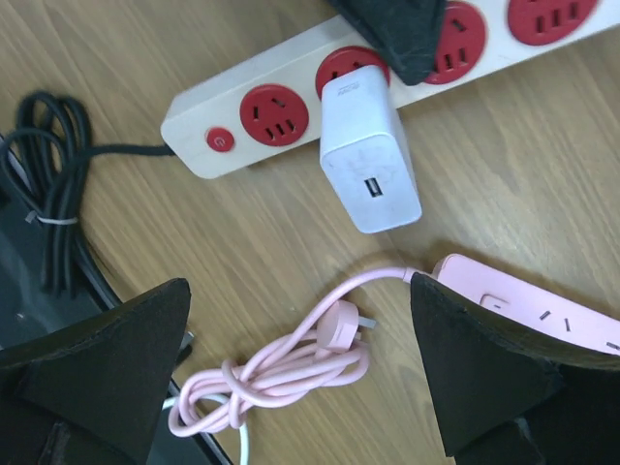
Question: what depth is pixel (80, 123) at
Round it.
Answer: Maybe 29 cm.

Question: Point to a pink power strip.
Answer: (542, 310)

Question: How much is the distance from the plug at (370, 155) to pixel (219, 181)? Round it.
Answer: The distance is about 17 cm.

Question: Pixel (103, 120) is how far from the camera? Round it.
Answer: That's 29 cm.

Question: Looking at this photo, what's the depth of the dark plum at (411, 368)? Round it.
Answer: I can't spot any dark plum.

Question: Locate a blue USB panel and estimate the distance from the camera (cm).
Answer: I can't see the blue USB panel here.

